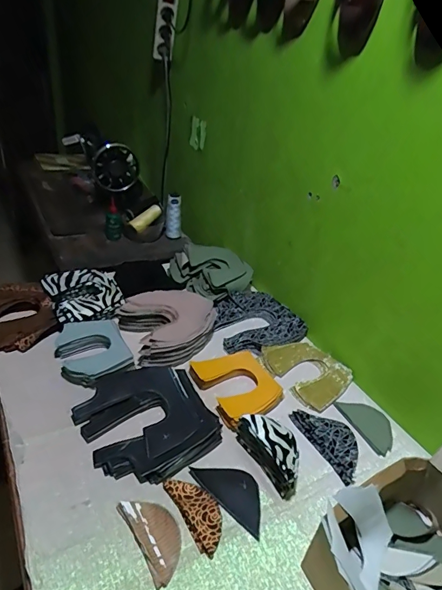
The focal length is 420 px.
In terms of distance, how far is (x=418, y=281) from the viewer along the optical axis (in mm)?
718

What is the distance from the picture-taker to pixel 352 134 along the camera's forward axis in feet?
2.362

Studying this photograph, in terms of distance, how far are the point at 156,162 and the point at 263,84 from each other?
1.666 feet

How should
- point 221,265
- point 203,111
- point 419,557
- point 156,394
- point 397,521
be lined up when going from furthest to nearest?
point 203,111 → point 221,265 → point 156,394 → point 397,521 → point 419,557

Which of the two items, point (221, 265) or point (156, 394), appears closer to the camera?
point (156, 394)

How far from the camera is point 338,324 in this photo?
0.853 m

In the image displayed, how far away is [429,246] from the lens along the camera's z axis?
689mm

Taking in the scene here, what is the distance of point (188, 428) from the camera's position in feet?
2.096

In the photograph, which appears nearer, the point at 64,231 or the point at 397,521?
the point at 397,521

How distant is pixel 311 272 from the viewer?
0.871 meters

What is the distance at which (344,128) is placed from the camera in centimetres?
72.9

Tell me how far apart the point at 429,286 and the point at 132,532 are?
0.593 m

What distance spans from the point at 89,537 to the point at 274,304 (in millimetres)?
583

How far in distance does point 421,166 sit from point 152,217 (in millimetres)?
744

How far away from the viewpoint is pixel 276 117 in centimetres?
84.1

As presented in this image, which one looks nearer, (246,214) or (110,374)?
(110,374)

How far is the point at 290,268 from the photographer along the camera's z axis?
914 millimetres

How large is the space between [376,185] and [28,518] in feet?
2.364

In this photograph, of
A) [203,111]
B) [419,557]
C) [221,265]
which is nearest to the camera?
[419,557]

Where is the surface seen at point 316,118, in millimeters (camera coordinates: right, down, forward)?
(176, -322, 775)

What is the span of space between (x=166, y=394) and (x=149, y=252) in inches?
23.75

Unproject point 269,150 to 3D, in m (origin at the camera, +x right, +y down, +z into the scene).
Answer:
(0.101, -0.298, 0.875)

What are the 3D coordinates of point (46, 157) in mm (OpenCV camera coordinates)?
(-649, -511, 1597)
